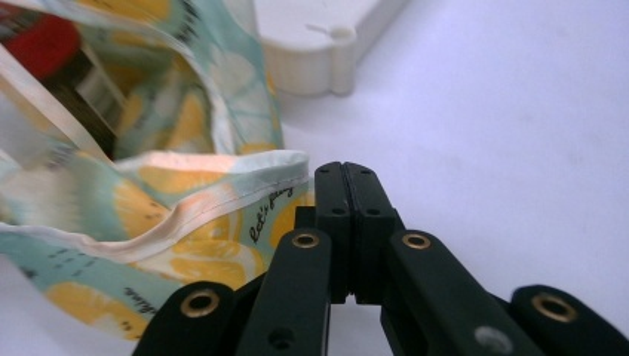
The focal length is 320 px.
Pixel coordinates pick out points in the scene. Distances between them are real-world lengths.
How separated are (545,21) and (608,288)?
188 millimetres

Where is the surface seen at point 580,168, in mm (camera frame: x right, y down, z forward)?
(131, -5, 157)

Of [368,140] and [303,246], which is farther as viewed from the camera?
[368,140]

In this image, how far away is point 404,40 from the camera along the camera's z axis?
8.90 inches

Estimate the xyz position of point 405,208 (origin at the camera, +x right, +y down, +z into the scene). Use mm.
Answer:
(44, 15, 153)

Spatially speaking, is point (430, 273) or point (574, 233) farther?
point (574, 233)

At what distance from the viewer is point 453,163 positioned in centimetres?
16.5

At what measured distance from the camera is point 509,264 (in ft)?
0.441

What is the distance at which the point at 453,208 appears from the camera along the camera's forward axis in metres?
0.151

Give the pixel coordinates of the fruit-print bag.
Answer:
[149, 223]

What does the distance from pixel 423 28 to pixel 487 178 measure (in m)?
0.131

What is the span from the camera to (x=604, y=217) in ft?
0.465

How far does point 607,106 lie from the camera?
0.582ft

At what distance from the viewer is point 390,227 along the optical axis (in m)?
0.080

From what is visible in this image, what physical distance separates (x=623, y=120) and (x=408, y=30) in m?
0.138

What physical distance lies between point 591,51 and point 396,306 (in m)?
0.233

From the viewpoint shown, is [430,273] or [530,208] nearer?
[430,273]

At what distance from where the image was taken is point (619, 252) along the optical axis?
0.436 ft
